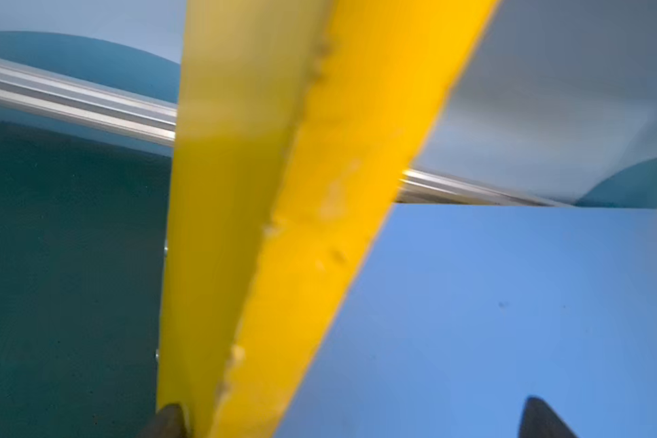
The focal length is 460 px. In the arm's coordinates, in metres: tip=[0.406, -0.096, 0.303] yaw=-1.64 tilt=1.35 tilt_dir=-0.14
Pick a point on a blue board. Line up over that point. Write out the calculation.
Blue board: at (524, 328)
Where the gripper would land: below the picture
Gap right in the picture ≈ 0.178 m
Gap up in the picture ≈ 0.132 m
Picture right, in the arm's axes = (cos(yaw), sin(yaw)) = (cos(-1.64), sin(-1.64)) = (-0.069, -0.998)
Picture up, in the arm's axes = (-sin(yaw), cos(yaw)) = (0.998, -0.069)
Move = gap right · picture right + gap up · picture up = 0.178 · (-0.069, -0.998) + 0.132 · (0.998, -0.069) = (0.119, -0.187) m
New position = tip + move = (0.406, -0.096) + (0.119, -0.187) = (0.525, -0.283) m
Distance to move = √(0.119² + (-0.187)²) = 0.222 m
Lined up before moving (within 0.02 m)? 0.222 ≥ 0.02, so no
